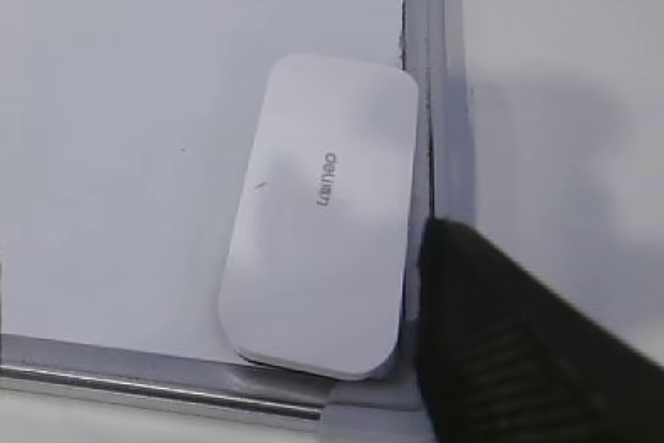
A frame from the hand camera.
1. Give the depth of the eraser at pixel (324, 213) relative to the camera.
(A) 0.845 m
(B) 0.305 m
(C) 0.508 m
(B)
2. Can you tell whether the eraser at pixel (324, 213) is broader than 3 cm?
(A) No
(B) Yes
(B)
